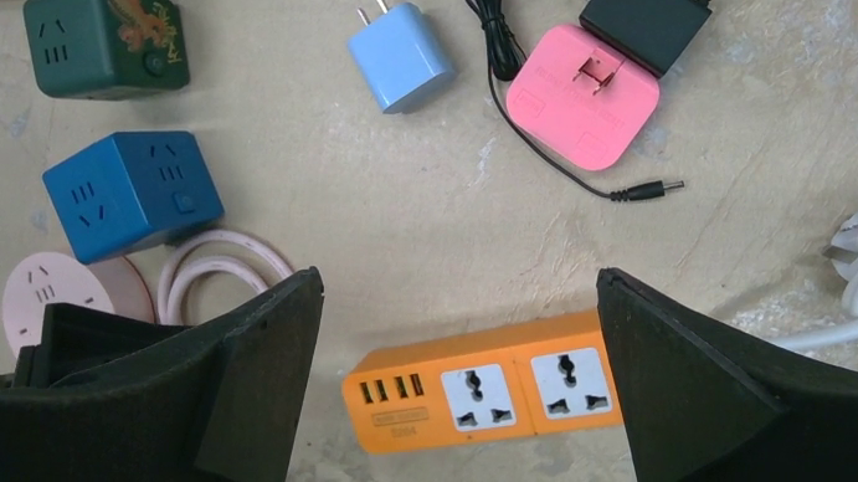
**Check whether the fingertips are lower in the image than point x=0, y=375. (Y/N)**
N

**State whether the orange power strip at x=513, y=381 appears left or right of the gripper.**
right

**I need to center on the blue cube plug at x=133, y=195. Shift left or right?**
left

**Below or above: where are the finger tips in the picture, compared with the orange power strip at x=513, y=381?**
above

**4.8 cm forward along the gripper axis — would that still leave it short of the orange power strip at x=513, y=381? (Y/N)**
N

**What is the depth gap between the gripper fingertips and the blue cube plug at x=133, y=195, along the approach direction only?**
approximately 11.4 cm

